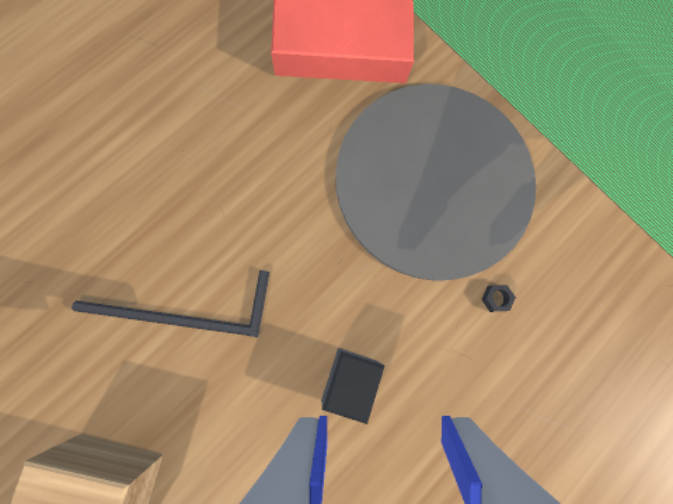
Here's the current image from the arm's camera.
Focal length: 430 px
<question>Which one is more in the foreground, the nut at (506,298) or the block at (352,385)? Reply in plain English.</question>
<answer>Of the nut at (506,298) and the block at (352,385), the shallower in depth is the block.</answer>
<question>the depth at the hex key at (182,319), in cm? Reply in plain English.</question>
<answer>Along the camera's viewing axis, the hex key at (182,319) is 19.8 centimetres out.</answer>
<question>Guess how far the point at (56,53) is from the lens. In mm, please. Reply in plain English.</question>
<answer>The point at (56,53) sits 220 millimetres from the camera.</answer>
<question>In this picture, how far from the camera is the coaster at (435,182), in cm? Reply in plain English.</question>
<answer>The estimated depth of the coaster at (435,182) from the camera is 21.4 centimetres.</answer>
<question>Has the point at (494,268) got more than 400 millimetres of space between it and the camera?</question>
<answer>no</answer>
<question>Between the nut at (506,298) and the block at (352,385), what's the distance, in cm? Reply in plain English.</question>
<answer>As the crow flies, the nut at (506,298) to the block at (352,385) is 8.9 centimetres.</answer>
